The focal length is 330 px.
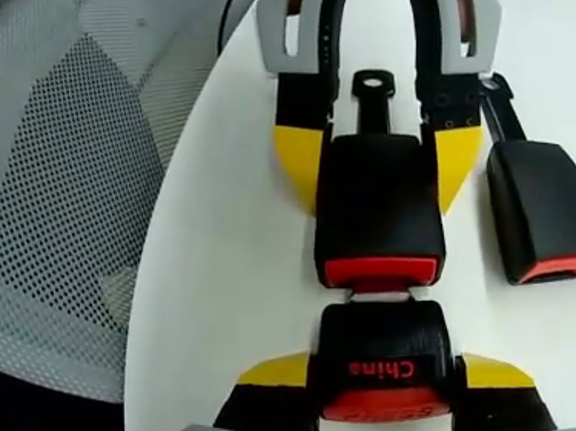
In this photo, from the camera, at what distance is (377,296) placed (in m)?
0.12

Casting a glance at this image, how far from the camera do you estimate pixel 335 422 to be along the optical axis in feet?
0.38

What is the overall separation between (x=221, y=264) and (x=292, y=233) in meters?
0.04

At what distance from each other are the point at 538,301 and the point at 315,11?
163mm

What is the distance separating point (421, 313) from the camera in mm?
112

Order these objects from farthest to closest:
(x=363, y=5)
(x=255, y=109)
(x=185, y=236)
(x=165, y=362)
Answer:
(x=363, y=5) → (x=255, y=109) → (x=185, y=236) → (x=165, y=362)

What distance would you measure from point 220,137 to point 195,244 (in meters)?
0.08

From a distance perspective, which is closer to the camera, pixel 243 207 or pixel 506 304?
pixel 506 304

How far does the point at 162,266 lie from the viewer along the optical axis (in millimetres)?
173

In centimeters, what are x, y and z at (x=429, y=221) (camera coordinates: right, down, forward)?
(5.5, 0.2, 12.0)

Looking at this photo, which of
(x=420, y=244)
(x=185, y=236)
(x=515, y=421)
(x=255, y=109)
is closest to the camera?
(x=515, y=421)

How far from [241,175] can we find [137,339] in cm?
11.2

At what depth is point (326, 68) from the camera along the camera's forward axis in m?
0.11

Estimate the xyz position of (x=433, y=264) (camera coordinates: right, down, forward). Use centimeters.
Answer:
(5.5, 1.9, 11.5)

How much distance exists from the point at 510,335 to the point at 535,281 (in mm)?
28

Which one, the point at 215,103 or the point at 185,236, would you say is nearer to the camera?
the point at 185,236

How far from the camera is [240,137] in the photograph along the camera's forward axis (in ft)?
0.70

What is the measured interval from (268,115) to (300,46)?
11.0 cm

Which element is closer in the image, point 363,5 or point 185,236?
point 185,236

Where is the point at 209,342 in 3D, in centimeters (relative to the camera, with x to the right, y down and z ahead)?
(-4.0, 5.9, 14.6)

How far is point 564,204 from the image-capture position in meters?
0.11

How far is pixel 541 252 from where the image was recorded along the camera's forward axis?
10.2 centimetres

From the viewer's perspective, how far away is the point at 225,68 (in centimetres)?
26.4
